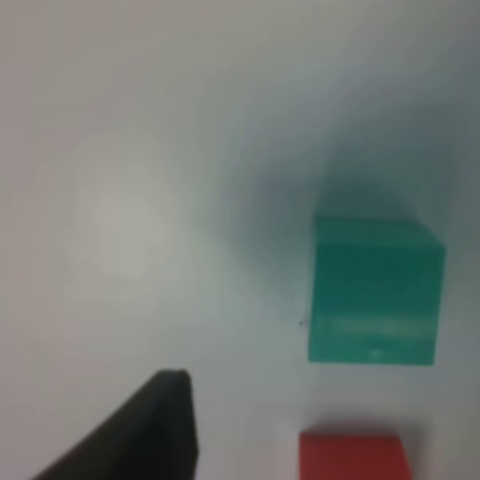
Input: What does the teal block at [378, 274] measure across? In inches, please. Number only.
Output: 1.6
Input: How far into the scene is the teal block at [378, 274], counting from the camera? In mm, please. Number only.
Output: 191
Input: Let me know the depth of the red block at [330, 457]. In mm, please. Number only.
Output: 227
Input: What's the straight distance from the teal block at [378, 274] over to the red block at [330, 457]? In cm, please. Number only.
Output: 8.1
